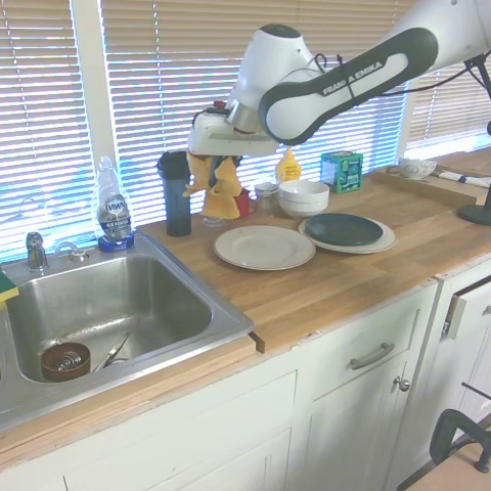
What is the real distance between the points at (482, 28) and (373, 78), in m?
0.13
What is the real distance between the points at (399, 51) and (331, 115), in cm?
11.5
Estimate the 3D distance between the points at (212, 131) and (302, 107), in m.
0.21
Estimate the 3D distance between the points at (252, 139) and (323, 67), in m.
0.19
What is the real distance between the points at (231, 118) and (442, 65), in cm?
34.4
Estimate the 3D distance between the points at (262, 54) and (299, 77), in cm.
7.7
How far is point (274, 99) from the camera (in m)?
0.62
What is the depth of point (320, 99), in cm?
60.0
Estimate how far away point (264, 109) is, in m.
0.65
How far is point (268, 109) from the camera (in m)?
0.64
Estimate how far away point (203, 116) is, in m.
0.76
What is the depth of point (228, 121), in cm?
77.7
